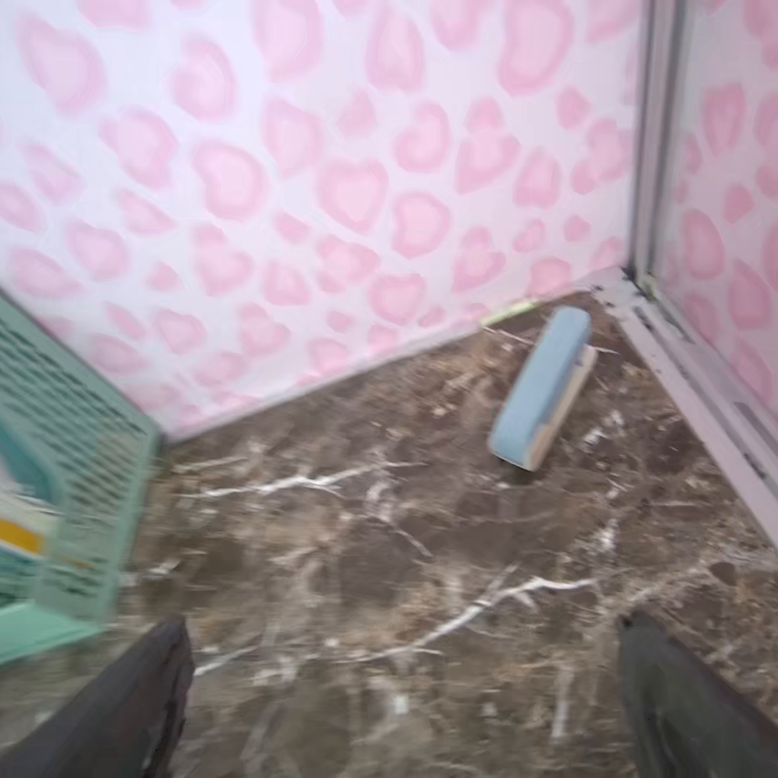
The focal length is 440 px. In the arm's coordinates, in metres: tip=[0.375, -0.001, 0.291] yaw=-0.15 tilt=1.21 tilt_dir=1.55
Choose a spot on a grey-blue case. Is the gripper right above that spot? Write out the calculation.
Grey-blue case: at (544, 385)
Going straight down, the gripper lands at: (539, 750)
Error right in the image ≈ 0.057 m
Error up in the image ≈ 0.239 m
Image right, in the arm's axes = (cos(yaw), sin(yaw)) = (cos(-0.15), sin(-0.15)) = (0.989, -0.149)
Image up, in the arm's axes = (-sin(yaw), cos(yaw)) = (0.149, 0.989)
Move = error right * image right + error up * image up = 0.057 * (0.989, -0.149) + 0.239 * (0.149, 0.989) = (0.092, 0.228) m
Target = tip + move = (0.375, -0.001) + (0.092, 0.228) = (0.467, 0.227) m
Length of the move = sqrt(0.092^2 + 0.228^2) = 0.246 m
Lined up (within 0.02 m)? 0.246 >= 0.02, so no
